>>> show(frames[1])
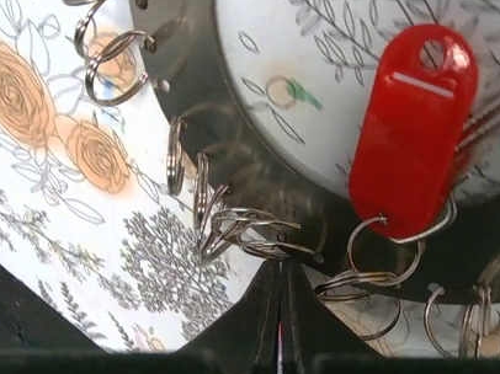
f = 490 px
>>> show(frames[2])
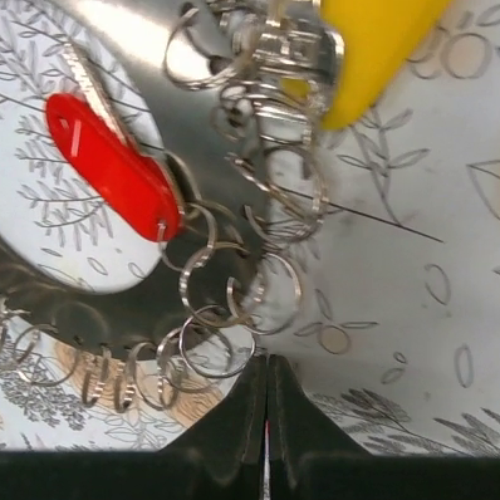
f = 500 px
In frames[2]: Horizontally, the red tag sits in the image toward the left.
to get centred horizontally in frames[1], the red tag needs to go left.
